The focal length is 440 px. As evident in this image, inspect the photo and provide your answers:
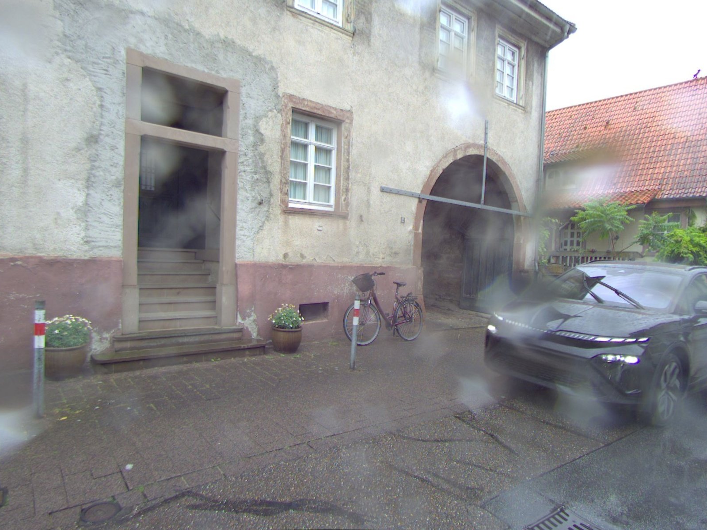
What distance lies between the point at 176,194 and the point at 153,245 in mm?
974

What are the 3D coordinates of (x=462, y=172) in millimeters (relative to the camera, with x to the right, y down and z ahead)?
(3073, -2510, 12534)

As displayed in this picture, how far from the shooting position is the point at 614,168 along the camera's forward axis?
20004 millimetres

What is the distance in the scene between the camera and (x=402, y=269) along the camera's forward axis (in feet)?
27.2

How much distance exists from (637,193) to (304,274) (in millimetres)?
16546

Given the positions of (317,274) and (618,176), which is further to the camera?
(618,176)

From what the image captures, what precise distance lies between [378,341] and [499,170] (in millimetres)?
5461

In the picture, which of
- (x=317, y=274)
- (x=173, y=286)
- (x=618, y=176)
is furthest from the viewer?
(x=618, y=176)

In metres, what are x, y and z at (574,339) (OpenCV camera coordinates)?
(2.45, 0.80, 4.96)

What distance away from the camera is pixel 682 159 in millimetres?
18412

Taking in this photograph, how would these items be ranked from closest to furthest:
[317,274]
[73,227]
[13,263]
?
[13,263]
[73,227]
[317,274]

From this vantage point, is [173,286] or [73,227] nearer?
[73,227]

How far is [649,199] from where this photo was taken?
18.0 meters

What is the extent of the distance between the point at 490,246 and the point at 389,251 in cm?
459

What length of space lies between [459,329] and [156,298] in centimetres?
591

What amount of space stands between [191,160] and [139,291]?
260cm

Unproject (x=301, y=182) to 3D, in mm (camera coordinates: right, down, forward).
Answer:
(-864, -1313, 7138)

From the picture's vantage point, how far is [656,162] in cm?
1903

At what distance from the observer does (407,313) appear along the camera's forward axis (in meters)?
8.00

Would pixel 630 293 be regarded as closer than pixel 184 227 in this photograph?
Yes

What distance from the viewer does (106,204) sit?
5.05m

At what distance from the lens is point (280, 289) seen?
6.60 m

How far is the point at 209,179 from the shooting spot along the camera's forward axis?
24.6 feet
